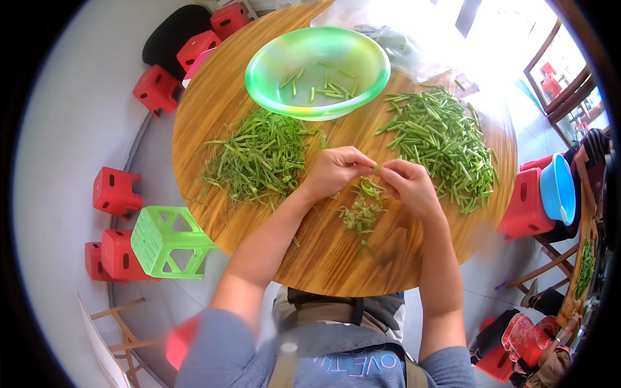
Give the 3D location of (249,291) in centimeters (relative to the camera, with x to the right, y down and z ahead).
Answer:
(-10.6, 14.7, 28.1)

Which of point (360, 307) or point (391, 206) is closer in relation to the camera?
point (391, 206)

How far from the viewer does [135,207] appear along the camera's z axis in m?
0.95

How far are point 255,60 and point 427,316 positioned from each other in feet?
2.04

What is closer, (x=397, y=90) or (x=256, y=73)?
(x=256, y=73)

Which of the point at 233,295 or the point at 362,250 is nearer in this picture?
the point at 233,295

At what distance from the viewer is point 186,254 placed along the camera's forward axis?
88.7cm

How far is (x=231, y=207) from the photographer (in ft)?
1.27

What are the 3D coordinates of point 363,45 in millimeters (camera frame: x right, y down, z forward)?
(108, -348, 337)

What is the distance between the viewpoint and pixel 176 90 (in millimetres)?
1252

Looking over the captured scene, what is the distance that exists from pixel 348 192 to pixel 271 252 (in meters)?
0.17

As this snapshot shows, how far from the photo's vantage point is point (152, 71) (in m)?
0.90

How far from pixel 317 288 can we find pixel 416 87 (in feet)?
1.69

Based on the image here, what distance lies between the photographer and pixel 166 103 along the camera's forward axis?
4.129 ft

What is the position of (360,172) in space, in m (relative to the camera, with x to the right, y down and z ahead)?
(0.072, -0.044, 0.313)

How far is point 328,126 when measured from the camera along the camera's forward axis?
393 millimetres

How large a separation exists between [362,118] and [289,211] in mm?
251

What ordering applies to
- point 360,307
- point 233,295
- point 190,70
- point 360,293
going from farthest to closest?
point 190,70
point 360,307
point 360,293
point 233,295

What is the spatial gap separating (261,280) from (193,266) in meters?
0.92

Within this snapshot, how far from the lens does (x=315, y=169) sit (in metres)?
0.30

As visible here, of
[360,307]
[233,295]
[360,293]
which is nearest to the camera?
[233,295]

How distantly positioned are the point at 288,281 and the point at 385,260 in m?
0.18

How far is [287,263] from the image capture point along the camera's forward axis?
0.35m
